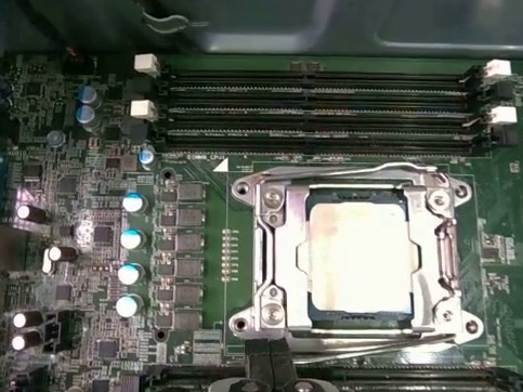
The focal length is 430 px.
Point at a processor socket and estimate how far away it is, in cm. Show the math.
Location: (355, 274)
Endpoints: (254, 266), (456, 257)
Span in pixels = sqrt((456 - 254)**2 + (266 - 257)**2) = 202 px
Real span ~ 8.2 cm
Distance from the camera = focal length * real span / span in pixels = 430 * 8.2 / 202 = 17.5 cm
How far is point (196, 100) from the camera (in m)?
0.187
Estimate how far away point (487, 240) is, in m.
0.181
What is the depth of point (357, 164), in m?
0.185
